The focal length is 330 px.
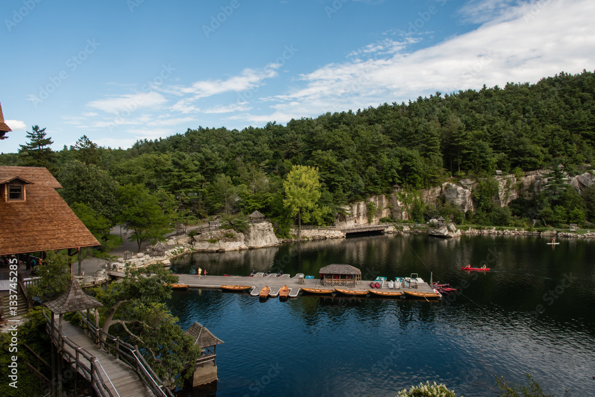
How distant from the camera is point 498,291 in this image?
33.2 m

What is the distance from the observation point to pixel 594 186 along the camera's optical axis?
65.8 meters

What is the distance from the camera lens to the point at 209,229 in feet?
173

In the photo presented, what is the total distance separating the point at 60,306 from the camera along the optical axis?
13742 mm

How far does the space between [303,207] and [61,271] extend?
149 ft

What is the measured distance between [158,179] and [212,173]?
10.4 metres

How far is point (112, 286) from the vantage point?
17469 mm

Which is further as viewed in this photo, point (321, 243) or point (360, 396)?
point (321, 243)

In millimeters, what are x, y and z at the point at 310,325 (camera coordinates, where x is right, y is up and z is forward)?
(1071, -10207, 26594)

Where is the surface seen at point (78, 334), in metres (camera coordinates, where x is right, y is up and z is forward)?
(-10.68, -6.65, 16.20)

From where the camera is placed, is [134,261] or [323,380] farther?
[134,261]

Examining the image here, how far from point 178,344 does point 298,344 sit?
9.71 metres

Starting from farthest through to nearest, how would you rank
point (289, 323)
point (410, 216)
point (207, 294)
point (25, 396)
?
1. point (410, 216)
2. point (207, 294)
3. point (289, 323)
4. point (25, 396)

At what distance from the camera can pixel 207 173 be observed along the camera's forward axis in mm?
68562

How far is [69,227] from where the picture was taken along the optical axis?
689 inches

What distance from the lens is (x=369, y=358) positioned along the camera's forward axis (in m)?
21.7

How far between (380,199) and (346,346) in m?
51.5

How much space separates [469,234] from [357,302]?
42.6 m

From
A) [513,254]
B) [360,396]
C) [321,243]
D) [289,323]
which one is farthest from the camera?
[321,243]

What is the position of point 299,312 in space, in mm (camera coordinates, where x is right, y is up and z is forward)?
(182, -10016, 29078)

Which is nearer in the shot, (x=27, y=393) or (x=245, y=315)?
(x=27, y=393)

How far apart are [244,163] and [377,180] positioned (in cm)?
2991

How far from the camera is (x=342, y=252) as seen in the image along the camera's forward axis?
50094 millimetres
